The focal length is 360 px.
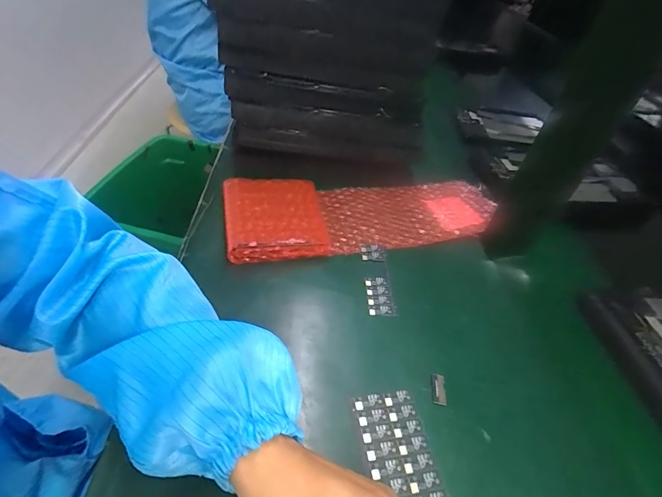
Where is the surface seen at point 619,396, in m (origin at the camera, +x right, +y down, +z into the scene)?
(0.259, 0.133, 0.326)

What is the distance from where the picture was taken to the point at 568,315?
36.7cm

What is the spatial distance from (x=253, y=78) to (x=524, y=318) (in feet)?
1.317

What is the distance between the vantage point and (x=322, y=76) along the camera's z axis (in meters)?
0.439

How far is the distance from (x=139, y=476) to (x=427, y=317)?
26.7cm

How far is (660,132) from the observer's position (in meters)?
0.884

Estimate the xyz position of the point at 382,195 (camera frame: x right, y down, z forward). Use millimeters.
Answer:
(71, -73, 500)

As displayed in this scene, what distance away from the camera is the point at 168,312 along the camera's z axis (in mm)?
245

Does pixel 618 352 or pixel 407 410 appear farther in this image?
pixel 618 352

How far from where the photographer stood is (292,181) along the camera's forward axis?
46.4 cm

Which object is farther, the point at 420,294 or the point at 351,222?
the point at 351,222

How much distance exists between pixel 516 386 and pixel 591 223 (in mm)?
394

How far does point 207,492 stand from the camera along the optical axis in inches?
9.46

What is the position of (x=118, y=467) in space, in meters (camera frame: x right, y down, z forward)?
(-0.141, 0.145, 0.241)

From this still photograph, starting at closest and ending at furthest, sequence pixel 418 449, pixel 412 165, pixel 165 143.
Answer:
pixel 418 449 < pixel 412 165 < pixel 165 143

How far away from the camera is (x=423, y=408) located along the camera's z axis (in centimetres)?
29.4

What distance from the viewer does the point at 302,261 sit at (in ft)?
1.299

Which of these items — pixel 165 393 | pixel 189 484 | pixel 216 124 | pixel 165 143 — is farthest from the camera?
pixel 216 124

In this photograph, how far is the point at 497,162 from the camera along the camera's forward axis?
0.563 m

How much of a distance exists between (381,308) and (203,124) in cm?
94.9

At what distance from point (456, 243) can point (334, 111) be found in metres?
0.220

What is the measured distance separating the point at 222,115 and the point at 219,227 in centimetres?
77.5
